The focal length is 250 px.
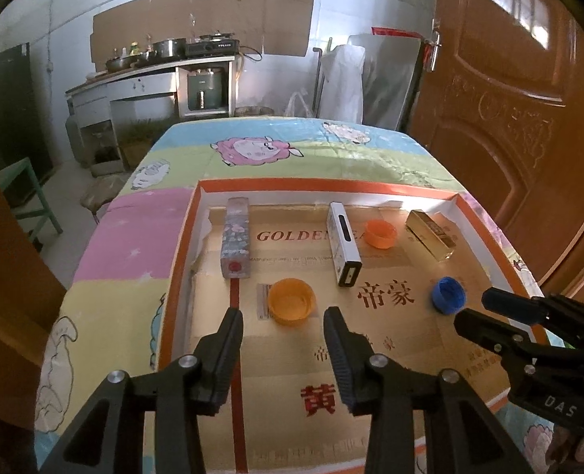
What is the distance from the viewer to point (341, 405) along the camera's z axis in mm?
118

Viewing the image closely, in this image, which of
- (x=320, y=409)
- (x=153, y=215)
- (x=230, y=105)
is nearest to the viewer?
(x=320, y=409)

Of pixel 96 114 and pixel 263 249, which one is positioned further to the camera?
pixel 96 114

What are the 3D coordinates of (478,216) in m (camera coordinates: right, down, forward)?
(0.213, -0.026, 0.224)

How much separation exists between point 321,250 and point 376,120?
4.800ft

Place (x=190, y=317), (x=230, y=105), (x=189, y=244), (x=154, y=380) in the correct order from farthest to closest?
(x=230, y=105) > (x=189, y=244) > (x=190, y=317) > (x=154, y=380)

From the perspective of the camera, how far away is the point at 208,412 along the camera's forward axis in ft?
0.20

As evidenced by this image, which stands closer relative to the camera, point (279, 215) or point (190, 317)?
point (190, 317)

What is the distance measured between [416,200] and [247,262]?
0.20 meters

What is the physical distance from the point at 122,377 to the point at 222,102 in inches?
65.23

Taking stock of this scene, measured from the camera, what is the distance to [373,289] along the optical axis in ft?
0.58

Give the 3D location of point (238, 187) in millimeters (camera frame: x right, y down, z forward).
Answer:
(-49, -46, 222)

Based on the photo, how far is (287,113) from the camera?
1.13m

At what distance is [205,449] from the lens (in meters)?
0.09

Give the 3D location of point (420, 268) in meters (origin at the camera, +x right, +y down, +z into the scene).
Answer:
(0.115, 0.027, 0.198)

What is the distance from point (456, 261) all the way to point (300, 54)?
6.408 ft

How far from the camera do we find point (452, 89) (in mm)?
625

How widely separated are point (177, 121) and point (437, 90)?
5.057 ft

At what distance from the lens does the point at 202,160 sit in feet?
1.02

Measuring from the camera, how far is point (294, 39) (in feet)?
4.71

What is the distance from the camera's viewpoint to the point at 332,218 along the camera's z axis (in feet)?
0.66

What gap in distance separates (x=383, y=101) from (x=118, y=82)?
5.359 feet
